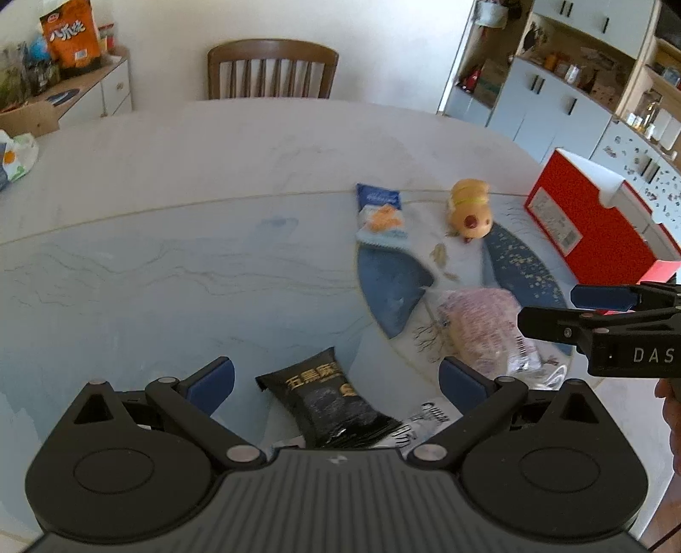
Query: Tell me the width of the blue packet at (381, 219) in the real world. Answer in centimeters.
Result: 4.5 centimeters
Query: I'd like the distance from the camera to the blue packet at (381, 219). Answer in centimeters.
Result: 29.4 centimeters
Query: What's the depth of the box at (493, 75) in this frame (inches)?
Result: 82.8 inches
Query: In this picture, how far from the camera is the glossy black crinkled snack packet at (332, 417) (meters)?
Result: 0.153 meters
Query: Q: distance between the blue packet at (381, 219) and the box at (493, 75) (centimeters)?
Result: 284.6 centimeters
